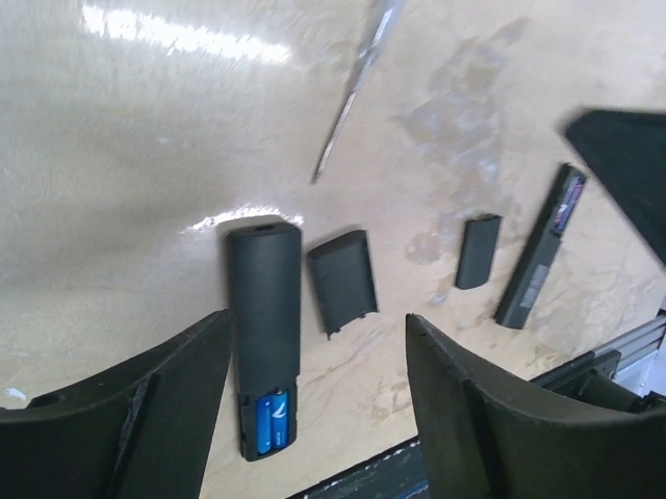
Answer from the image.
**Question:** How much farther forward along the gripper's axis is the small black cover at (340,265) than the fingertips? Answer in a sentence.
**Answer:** In the pointing direction, the distance still to close between the jaws and the small black cover at (340,265) is 71 millimetres.

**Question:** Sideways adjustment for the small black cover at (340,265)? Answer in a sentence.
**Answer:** The side-to-side move that centers the gripper on the small black cover at (340,265) is 9 millimetres right.

